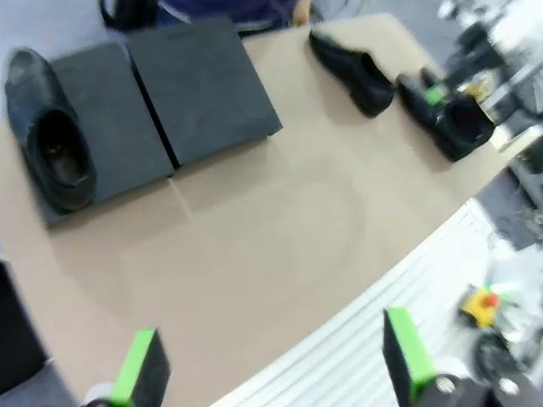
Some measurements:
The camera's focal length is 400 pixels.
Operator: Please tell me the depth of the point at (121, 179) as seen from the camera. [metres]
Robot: 0.570 m.
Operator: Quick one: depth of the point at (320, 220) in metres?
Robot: 0.739 m.
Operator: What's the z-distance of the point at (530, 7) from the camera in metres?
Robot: 0.506 m.
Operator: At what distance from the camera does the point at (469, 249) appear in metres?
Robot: 1.027 m.
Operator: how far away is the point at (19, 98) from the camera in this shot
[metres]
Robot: 0.482 m.
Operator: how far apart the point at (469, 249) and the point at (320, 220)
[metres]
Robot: 0.555 m.
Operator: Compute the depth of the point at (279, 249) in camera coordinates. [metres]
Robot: 0.685 m.
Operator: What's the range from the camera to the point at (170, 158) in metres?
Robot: 0.642 m.
